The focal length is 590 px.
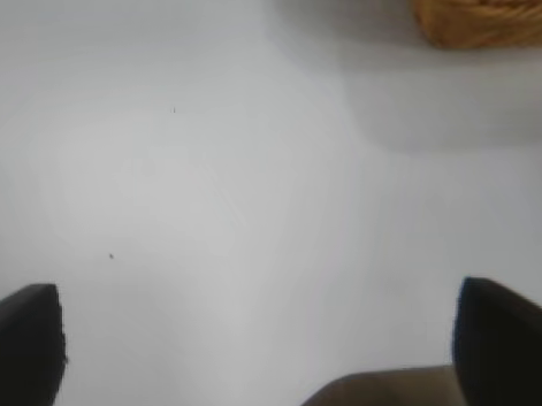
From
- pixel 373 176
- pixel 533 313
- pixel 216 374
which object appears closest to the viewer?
pixel 533 313

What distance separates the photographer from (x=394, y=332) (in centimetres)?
33.1

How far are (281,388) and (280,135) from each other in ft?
0.476

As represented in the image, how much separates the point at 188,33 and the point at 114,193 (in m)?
0.112

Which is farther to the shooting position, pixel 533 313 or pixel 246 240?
pixel 246 240

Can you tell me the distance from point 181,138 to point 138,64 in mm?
55

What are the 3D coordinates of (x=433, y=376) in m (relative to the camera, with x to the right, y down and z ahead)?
(0.088, 0.095, 0.327)

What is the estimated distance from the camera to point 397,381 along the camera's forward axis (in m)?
0.325

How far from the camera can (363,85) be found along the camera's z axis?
0.371 m

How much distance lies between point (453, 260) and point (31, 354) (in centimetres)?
28.0

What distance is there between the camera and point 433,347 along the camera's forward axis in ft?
1.086

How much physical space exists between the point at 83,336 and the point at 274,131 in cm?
15.8

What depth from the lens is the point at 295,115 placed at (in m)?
0.362

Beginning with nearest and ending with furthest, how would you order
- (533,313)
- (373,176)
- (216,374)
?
(533,313) → (216,374) → (373,176)

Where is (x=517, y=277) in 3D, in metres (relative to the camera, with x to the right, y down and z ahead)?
(0.142, 0.043, 0.346)

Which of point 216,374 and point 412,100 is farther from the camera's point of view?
point 412,100

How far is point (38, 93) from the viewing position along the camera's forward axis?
35.2 cm

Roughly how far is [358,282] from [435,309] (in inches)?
1.80

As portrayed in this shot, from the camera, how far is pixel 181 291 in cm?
32.7

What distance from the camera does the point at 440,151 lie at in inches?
14.30

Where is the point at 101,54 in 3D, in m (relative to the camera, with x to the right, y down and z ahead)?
(-0.103, -0.091, 0.362)

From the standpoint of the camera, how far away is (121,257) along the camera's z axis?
0.329 m

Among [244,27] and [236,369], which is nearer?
[236,369]
